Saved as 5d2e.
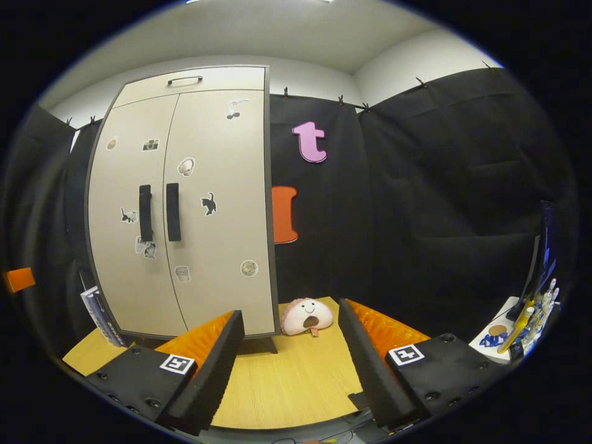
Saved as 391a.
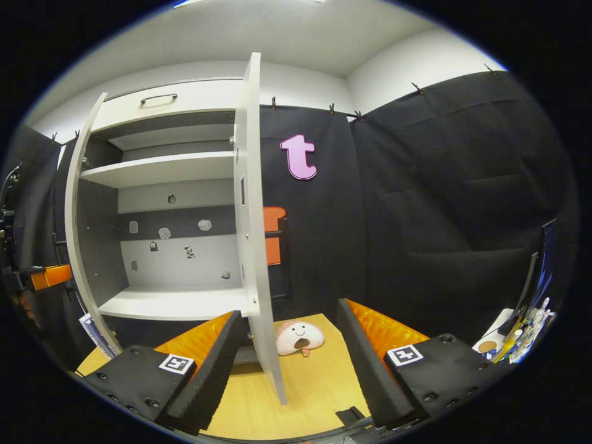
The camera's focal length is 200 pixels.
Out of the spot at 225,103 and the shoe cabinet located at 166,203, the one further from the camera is the shoe cabinet located at 166,203.
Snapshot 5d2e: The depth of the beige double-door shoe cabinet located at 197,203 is 17 inches.
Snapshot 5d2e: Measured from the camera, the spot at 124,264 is 14 inches away.
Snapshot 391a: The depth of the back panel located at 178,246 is 9 inches.
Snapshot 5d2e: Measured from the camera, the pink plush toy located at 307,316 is 28 inches away.
